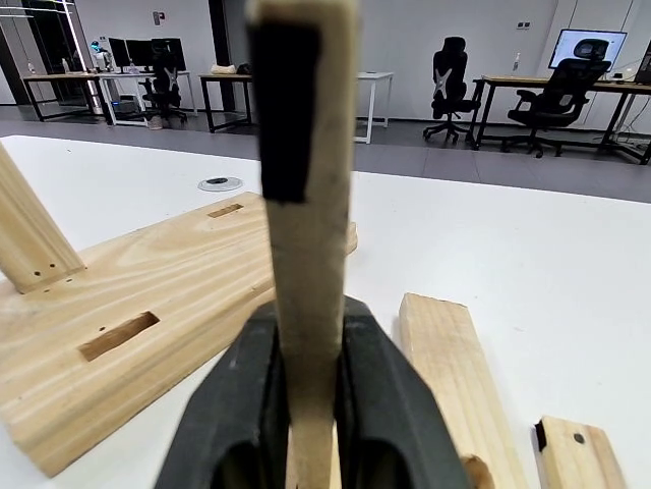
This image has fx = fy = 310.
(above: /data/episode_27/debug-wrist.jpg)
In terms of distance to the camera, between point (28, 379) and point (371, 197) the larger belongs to point (371, 197).
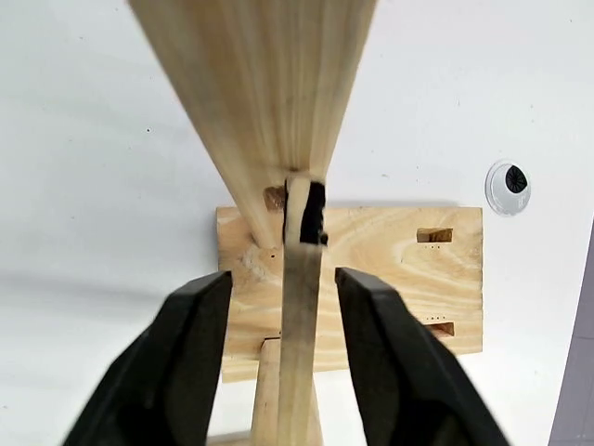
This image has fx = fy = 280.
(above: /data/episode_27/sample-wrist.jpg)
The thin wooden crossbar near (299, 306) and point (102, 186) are 7.9 in apart.
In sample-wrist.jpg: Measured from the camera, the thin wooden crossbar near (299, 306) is 3.6 in away.
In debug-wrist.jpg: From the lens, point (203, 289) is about 7.7 in away.
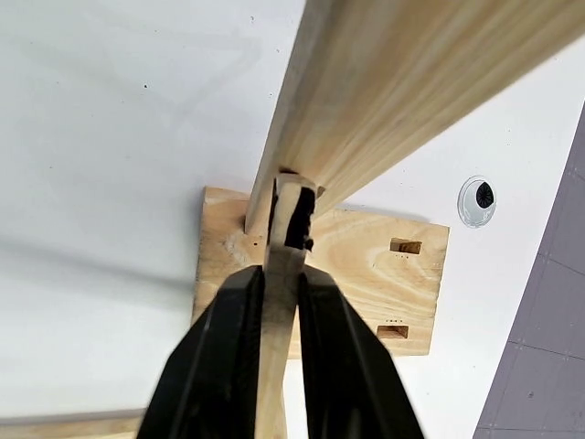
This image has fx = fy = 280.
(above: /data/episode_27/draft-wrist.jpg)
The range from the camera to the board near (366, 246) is 8.2 in.
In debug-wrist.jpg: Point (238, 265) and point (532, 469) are 7.9 in apart.
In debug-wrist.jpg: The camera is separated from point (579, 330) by 8.7 in.
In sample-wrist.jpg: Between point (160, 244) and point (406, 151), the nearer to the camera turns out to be point (160, 244).
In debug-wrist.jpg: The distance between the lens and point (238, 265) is 8.5 in.
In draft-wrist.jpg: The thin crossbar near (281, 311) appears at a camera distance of 3.7 in.
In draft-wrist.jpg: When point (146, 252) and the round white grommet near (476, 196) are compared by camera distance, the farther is the round white grommet near (476, 196).
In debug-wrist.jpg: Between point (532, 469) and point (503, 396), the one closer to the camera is point (532, 469).
